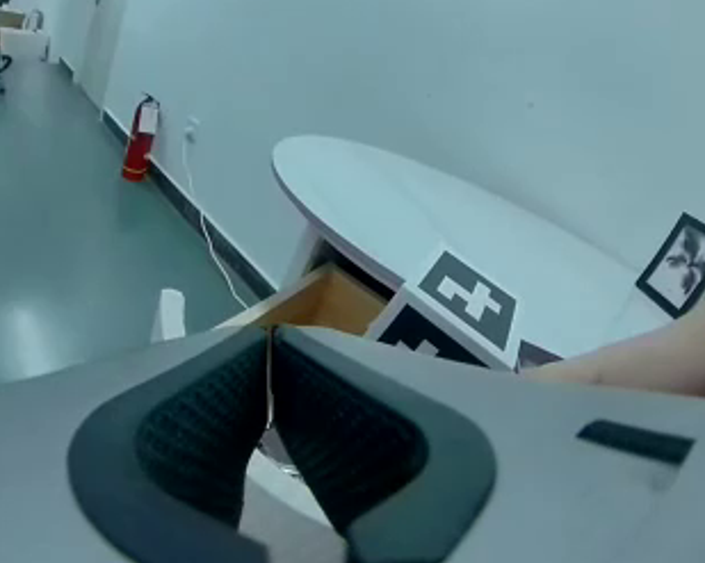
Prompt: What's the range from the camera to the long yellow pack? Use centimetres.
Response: No long yellow pack in view, so I can't say.

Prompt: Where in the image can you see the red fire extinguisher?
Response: (140, 135)

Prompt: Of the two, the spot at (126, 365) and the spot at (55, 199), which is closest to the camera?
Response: the spot at (126, 365)

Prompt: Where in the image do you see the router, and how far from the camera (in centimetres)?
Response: This photo doesn't show any router.

